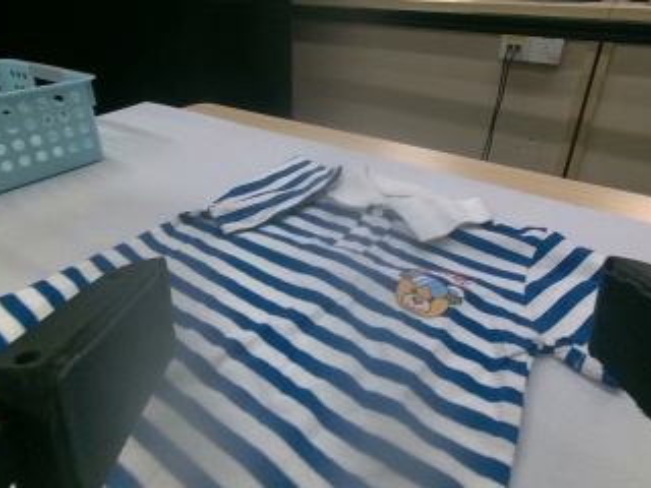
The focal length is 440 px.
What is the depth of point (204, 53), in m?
1.158
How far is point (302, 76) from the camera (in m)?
1.686
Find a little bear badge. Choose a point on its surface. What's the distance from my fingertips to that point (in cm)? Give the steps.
Where the fingertips would meet: at (376, 268), depth ≈ 11.2 cm
Little bear badge: at (428, 293), depth ≈ 26.3 cm
Forward = object depth − fingertip depth = 26.3 − 11.2 = 15.1 cm
Right of the fingertips ≈ 4.3 cm
Down from the fingertips ≈ 2.4 cm
Straight-line distance = √(forward² + right² + down²) = √(15.1² + 4.3² + 2.4²) = 15.9 cm
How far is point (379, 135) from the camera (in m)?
1.628
